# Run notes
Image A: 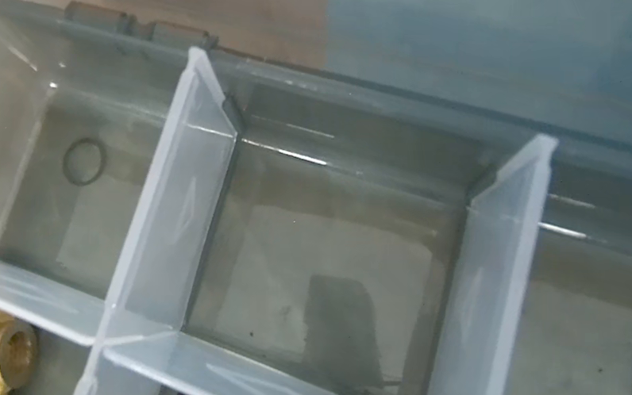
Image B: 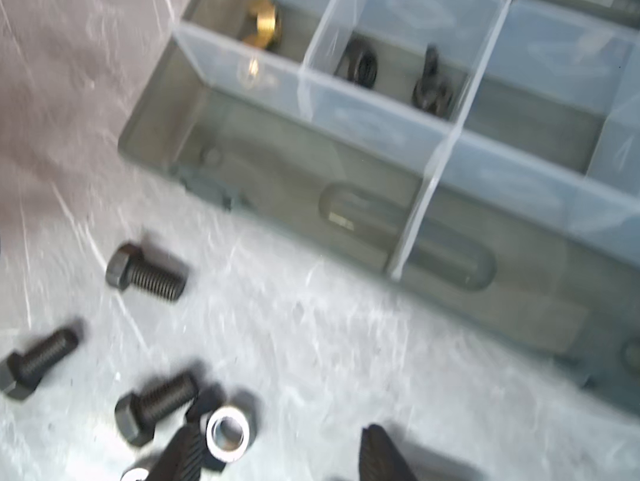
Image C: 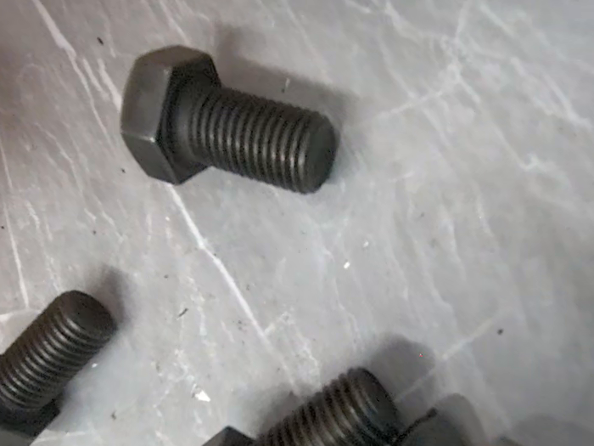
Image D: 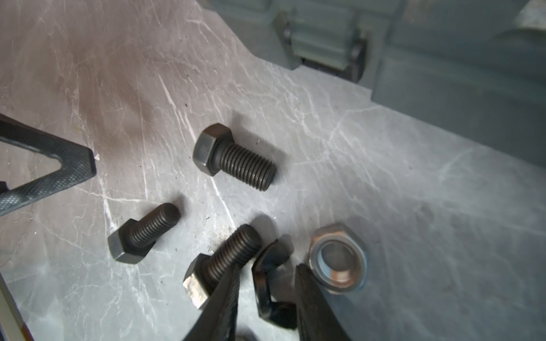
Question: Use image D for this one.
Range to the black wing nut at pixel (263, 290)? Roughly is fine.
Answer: ~4 inches.

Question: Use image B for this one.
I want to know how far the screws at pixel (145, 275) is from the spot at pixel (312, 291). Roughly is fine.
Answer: ~4 inches.

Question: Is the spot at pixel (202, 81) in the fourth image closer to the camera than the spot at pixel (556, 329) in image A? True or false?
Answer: True.

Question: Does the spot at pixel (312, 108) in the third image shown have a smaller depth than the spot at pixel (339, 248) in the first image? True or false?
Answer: True.

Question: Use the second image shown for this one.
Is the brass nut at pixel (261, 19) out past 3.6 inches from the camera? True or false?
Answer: True.

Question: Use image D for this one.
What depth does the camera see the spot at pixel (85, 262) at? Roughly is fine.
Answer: ~7 inches.

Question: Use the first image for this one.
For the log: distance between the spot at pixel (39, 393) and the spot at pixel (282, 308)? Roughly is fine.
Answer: ~3 inches.

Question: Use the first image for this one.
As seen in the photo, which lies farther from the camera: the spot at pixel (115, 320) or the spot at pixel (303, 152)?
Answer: The spot at pixel (303, 152).

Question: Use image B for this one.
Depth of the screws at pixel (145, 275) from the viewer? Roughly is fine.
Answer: ~8 inches.

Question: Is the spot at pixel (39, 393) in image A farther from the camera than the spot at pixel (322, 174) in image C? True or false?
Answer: True.

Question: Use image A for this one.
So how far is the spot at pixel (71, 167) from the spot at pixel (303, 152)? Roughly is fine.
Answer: ~3 inches.

